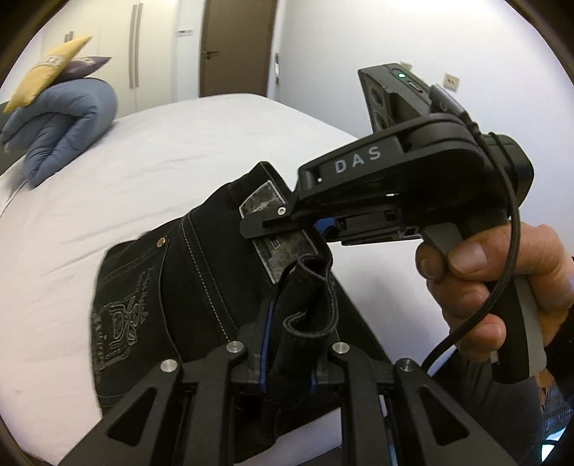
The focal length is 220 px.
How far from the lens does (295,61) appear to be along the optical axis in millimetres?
2336

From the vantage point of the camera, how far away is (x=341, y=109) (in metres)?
2.05

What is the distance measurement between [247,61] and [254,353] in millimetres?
3984

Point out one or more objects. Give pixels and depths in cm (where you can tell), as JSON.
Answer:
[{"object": "rolled blue duvet", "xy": [64, 122]}, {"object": "yellow cushion", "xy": [47, 71]}, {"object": "door", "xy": [236, 47]}, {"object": "white bed", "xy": [107, 200], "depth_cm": 34.4}]

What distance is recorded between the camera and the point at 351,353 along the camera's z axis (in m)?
0.08

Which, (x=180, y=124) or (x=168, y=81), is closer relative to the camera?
(x=180, y=124)

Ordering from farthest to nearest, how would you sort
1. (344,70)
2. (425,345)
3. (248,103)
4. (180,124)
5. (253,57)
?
(253,57), (344,70), (248,103), (180,124), (425,345)

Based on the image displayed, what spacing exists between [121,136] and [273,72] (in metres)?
3.31

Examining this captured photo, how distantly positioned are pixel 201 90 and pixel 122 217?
136.92 inches

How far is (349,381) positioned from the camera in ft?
0.20

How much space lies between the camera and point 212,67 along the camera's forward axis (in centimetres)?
243.4

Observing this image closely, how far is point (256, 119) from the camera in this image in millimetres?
771

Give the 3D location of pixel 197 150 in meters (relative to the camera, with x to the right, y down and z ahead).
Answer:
(-0.238, -0.254, 0.511)

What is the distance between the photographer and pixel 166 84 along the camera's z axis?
2039mm

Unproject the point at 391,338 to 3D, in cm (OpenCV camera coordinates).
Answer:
(11.7, 10.5, 21.7)

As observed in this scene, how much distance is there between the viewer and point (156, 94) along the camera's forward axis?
202.8 centimetres

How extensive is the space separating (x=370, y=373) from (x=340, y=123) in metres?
2.57

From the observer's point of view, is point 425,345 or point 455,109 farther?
point 425,345
